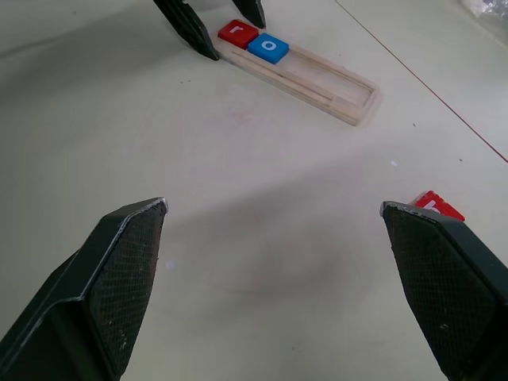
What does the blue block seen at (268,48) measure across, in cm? About 3.4 centimeters, judging by the image.
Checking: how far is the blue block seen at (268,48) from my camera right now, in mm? Somewhere near 300 millimeters.
